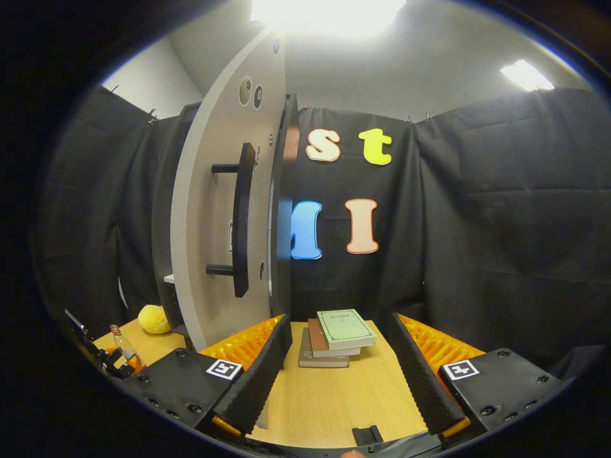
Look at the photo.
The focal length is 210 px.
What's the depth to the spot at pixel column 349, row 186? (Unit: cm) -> around 93.3 cm
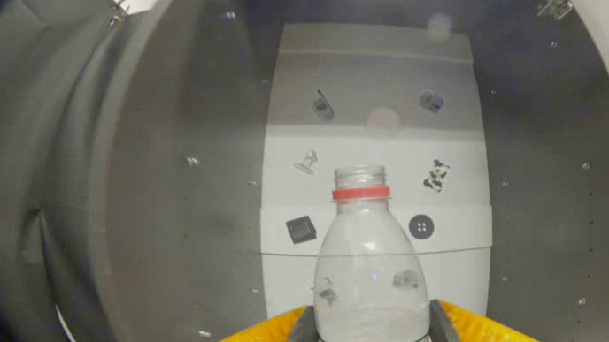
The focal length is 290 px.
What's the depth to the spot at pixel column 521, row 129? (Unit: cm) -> around 29.1 cm
